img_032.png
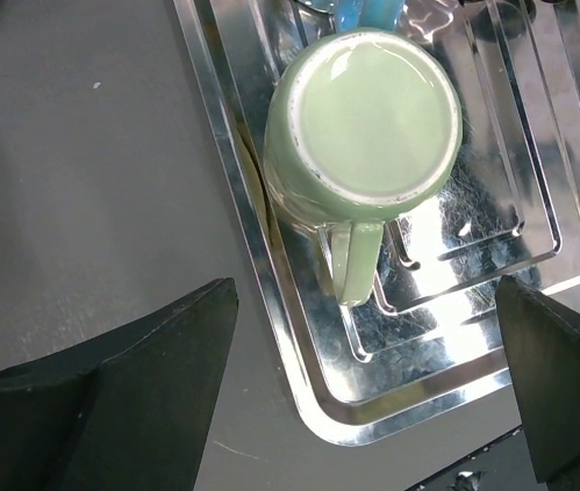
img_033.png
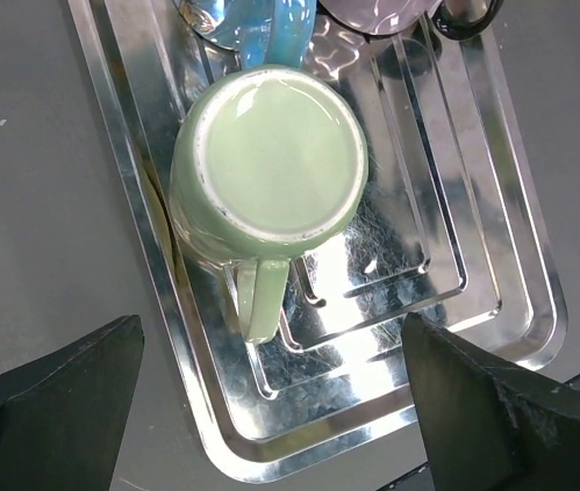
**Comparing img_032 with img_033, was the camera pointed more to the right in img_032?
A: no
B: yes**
A

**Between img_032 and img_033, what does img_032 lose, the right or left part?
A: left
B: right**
B

